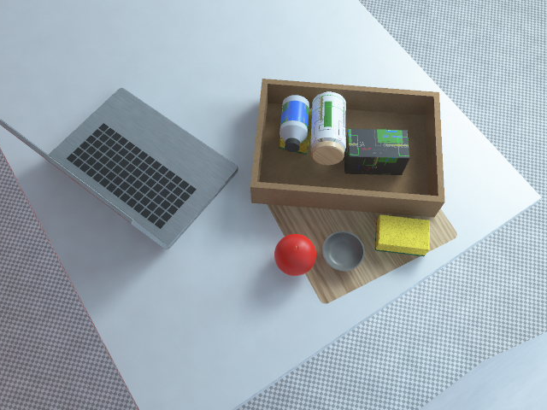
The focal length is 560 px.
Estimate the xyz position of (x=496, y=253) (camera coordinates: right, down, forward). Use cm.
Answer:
(80.9, 17.6, 203.0)

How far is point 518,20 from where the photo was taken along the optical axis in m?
2.487

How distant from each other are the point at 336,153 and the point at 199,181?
0.951 ft

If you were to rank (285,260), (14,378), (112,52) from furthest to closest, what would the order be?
1. (14,378)
2. (112,52)
3. (285,260)

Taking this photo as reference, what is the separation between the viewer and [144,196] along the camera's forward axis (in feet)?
3.795

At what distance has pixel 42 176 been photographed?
1.186 m

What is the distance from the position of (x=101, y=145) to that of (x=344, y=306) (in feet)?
2.000

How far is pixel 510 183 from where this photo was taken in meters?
1.192

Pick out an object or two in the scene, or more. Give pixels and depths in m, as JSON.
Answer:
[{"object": "bowl", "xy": [343, 251], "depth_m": 1.119}, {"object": "laptop", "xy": [140, 166], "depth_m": 1.184}, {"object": "box", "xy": [376, 151], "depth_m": 1.130}, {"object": "bottle", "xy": [294, 121], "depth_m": 1.123}]

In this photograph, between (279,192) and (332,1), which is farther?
(332,1)

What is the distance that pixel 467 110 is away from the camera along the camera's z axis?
2.284 metres

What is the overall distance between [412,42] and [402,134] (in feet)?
4.717

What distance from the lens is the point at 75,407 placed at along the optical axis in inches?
70.85

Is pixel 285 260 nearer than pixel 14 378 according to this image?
Yes

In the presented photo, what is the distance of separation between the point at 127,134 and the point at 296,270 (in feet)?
1.573

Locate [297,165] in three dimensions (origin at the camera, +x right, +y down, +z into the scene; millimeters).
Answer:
(52, -85, 1200)

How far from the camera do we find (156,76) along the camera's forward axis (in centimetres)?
129.6

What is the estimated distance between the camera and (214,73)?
4.267 feet
